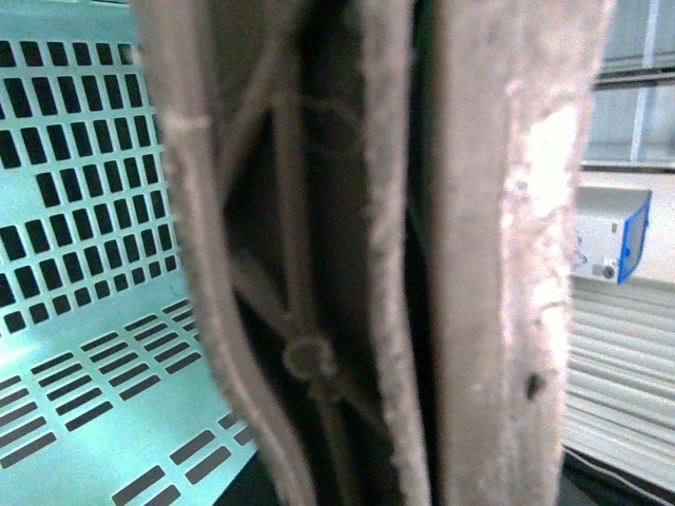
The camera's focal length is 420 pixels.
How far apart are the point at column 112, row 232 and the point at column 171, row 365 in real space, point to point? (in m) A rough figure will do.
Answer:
0.10 m
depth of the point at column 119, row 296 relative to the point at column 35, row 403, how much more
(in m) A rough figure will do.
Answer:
0.06 m
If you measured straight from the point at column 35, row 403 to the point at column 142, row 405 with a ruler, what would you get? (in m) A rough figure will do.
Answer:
0.06 m
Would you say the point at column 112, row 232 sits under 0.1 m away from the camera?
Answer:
nope
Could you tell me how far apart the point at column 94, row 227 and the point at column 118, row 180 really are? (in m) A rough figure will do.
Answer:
0.03 m
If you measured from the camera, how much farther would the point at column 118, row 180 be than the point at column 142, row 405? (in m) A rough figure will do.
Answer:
0.04 m
